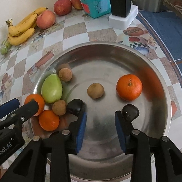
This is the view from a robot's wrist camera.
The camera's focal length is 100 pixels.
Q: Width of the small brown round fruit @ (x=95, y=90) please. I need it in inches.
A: 1.1 inches
